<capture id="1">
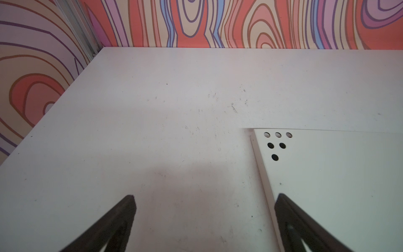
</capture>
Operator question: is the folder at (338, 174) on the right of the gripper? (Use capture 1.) Yes
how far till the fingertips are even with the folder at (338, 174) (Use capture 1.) Around 5.2 centimetres
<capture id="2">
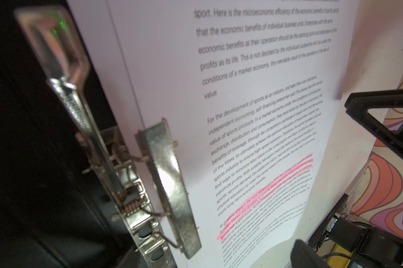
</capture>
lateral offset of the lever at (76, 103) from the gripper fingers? Left: 4.4 centimetres
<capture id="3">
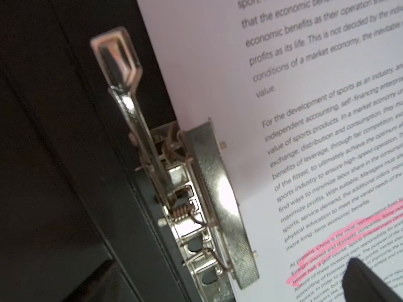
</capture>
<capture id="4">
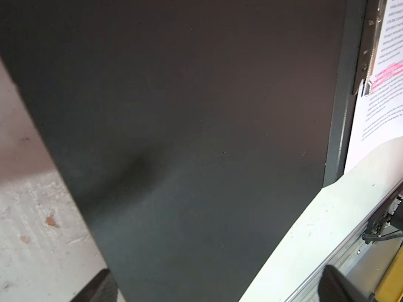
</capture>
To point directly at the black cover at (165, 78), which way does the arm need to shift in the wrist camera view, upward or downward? Up
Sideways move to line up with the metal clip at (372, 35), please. Right: 15.1 centimetres
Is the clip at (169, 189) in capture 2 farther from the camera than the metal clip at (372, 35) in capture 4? No
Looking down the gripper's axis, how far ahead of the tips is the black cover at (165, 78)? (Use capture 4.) Around 4.7 centimetres
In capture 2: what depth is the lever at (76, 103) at Around 5.8 centimetres
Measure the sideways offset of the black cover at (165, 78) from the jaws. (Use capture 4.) Left: 2.0 centimetres
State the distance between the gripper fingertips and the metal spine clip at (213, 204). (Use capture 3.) Around 2.9 centimetres
